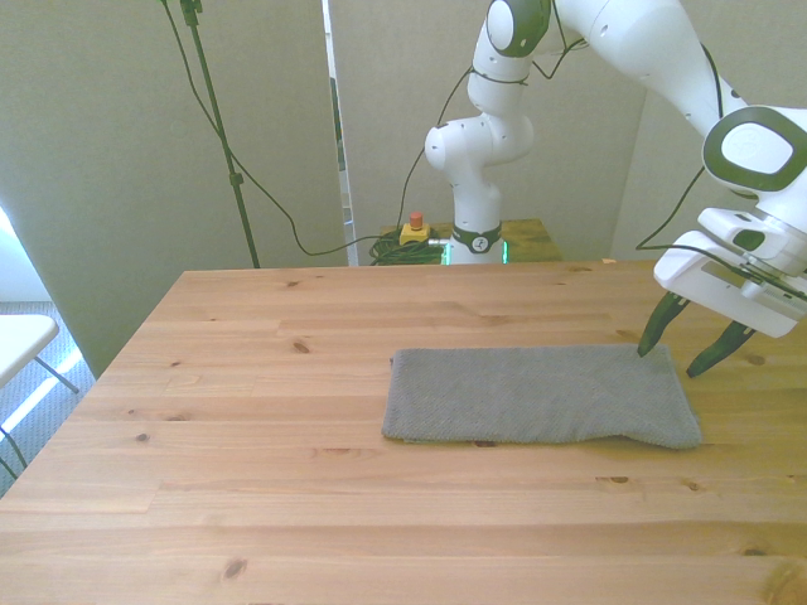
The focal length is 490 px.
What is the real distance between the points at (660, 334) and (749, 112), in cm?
27.5
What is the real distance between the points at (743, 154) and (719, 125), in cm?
4.9
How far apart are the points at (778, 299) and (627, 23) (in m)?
0.396
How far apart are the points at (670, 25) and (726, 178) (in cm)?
21.3
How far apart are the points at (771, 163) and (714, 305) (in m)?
0.172
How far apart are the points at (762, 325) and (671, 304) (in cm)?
11.9
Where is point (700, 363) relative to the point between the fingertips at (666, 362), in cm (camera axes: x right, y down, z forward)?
4.5, 0.1, -0.3
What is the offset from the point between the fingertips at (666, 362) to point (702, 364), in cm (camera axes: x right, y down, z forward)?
4.5, 0.2, -0.8
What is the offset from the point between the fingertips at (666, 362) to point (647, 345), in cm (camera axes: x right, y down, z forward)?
-3.8, -2.5, -2.5
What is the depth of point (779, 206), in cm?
54.6
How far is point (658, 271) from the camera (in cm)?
60.1
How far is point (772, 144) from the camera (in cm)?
53.3
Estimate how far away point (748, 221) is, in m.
0.560
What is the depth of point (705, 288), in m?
0.591
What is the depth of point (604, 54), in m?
0.678
